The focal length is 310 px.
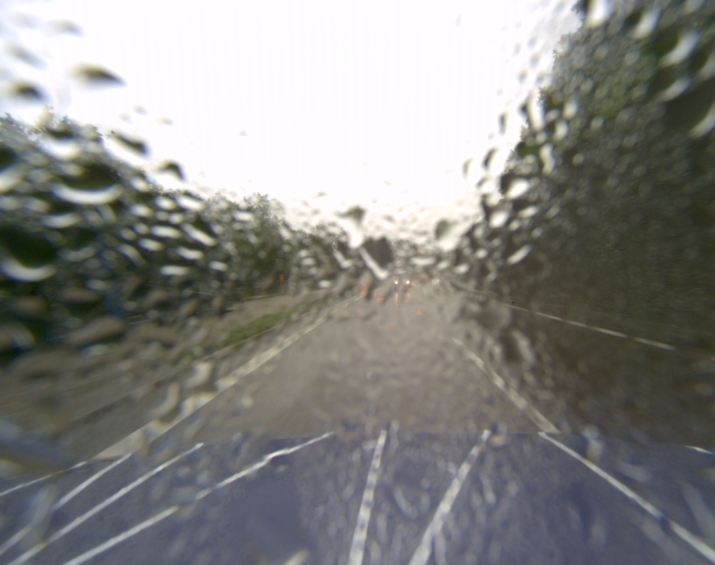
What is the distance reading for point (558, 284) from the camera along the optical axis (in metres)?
12.8

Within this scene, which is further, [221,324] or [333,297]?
[333,297]

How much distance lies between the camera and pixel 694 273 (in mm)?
6732

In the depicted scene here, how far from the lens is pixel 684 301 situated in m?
6.80

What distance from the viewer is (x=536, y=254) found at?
15719 mm

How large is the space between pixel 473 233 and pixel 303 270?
86.6 feet

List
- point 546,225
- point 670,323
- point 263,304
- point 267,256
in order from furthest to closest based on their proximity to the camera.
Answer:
point 267,256 → point 263,304 → point 546,225 → point 670,323

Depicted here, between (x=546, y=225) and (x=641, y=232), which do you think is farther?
(x=546, y=225)

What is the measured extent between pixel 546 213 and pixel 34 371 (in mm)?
19907

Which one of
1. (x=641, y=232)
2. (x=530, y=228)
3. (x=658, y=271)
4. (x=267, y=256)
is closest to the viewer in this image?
(x=658, y=271)

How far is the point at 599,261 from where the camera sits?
10.3 metres

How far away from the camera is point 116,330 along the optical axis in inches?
373

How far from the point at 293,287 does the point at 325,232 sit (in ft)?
164

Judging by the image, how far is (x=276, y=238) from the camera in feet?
132

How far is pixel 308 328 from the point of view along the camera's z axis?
10048 mm

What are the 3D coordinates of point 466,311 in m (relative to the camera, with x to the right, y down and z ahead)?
(4.72, 1.25, 12.80)

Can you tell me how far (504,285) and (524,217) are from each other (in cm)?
464

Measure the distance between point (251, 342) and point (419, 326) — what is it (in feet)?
16.5

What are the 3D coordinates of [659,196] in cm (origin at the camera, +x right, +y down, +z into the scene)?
(897, -255, 827)

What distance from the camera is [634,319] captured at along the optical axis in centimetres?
823

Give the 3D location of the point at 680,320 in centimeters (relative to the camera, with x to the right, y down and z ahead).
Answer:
(797, 95, 689)

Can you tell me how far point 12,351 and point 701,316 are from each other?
49.4 ft
